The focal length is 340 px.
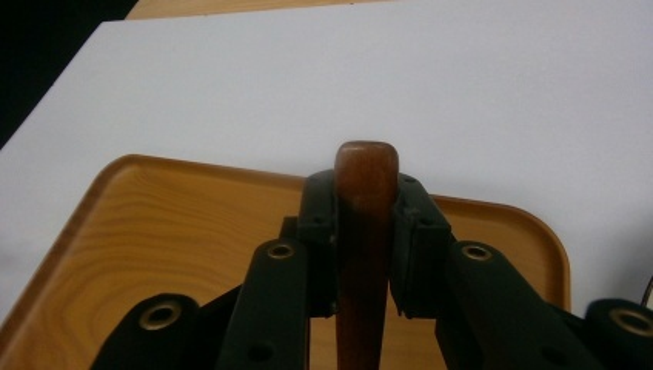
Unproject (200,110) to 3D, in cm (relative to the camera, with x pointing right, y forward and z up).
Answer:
(-12.8, 34.3, 7.6)

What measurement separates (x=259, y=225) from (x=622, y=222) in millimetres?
231

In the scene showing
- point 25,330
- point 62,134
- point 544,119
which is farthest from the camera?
point 62,134

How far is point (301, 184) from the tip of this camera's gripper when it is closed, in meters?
0.146

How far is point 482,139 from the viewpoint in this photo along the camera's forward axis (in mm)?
240

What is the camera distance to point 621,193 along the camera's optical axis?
0.652ft

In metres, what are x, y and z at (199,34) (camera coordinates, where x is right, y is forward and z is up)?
(-0.157, 0.413, 0.186)

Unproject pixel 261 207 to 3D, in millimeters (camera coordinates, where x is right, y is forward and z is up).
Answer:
(-51, 263, -18)

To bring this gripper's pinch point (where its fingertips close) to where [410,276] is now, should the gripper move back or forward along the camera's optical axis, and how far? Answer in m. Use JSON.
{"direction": "back", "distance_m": 0.035}

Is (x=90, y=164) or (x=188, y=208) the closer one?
(x=188, y=208)

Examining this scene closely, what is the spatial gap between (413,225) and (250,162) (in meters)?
0.234

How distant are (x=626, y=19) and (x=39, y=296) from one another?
52.1 centimetres

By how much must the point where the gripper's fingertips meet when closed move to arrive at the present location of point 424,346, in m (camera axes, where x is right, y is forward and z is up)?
(0.047, 0.075, -0.084)

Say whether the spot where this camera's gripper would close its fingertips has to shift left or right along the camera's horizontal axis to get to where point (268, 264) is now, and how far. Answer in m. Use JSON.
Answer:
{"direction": "left", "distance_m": 0.020}

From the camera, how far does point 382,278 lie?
0.300ft

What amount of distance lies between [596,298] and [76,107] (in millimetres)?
538

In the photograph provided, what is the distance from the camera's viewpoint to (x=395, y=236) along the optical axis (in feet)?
0.286

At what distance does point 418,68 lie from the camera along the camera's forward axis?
0.289m

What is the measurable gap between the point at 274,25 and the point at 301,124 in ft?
0.508

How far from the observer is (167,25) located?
0.448 m

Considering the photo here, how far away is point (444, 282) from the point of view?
0.243 ft

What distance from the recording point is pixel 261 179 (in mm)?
271

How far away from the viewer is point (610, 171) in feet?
0.676

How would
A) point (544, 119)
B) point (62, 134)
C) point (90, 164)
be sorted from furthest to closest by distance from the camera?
point (62, 134) → point (90, 164) → point (544, 119)

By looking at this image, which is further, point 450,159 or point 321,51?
point 321,51

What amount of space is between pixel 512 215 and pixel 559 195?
0.036 metres

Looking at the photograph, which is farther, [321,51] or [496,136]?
[321,51]
